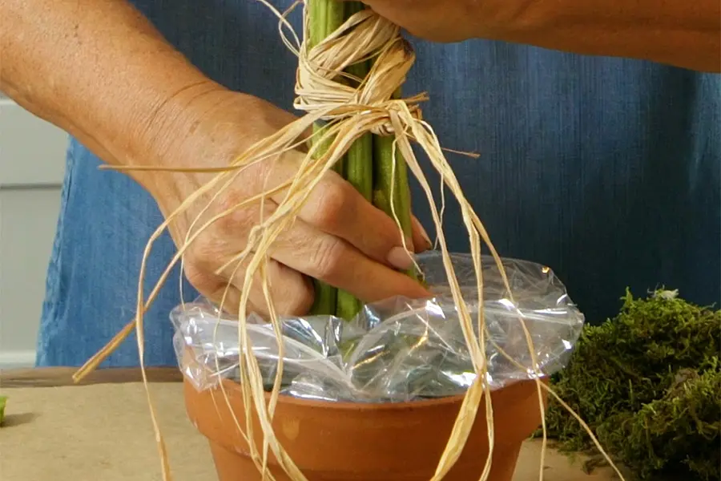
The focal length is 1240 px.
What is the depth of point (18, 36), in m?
0.657
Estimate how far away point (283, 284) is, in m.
0.575
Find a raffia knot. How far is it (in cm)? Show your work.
Location: (348, 88)
Edges: (296, 82), (411, 66)
Size in pixels = √((411 - 296)² + (82 - 66)²) = 116 px
True size ≈ 5.2 cm
Distance = focal length × true size / size in pixels = 1240 × 5.2 / 116 = 55.6 cm
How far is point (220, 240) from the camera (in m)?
0.578
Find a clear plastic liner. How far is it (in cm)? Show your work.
Location: (395, 338)
Edges: (180, 361), (581, 319)
Size in pixels = √((581 - 180)² + (361 - 319)²) = 403 px
True size ≈ 18.2 cm
Distance = focal length × true size / size in pixels = 1240 × 18.2 / 403 = 56.0 cm
